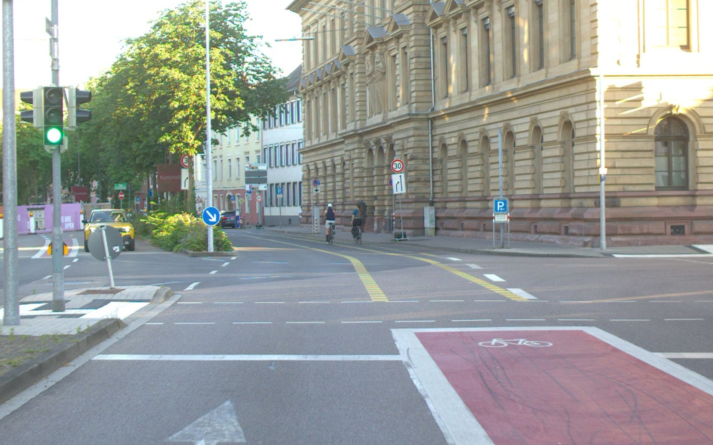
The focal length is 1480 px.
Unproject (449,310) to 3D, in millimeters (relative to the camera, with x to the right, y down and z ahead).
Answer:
(1319, 1237, 20985)

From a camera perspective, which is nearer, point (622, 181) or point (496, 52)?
point (622, 181)

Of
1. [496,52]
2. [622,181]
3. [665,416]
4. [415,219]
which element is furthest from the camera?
[415,219]

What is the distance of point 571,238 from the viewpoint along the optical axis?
168ft

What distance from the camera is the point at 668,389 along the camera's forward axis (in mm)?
12264

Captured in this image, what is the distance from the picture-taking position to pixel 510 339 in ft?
54.2

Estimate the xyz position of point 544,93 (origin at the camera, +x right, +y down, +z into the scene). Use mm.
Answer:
(6979, -4767, 54655)

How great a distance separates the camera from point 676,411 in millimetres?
11044

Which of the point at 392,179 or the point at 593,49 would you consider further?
the point at 392,179

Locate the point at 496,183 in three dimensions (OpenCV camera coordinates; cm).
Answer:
(585, -163, 6185)

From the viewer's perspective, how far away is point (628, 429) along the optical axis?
400 inches

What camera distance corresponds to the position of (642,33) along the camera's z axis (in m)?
48.2

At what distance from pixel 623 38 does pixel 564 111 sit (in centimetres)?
517

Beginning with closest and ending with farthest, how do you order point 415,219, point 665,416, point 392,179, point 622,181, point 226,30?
1. point 665,416
2. point 622,181
3. point 226,30
4. point 415,219
5. point 392,179

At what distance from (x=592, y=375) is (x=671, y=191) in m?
36.0

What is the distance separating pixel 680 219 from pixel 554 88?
7872 mm

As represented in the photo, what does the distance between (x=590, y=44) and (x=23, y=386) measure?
1594 inches

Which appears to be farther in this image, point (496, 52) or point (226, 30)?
point (496, 52)

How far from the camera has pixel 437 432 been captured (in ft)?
32.8

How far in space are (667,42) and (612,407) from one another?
39.5m

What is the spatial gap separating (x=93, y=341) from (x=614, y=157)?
1332 inches

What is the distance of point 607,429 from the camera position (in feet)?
33.4

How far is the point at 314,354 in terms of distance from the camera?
14935 mm
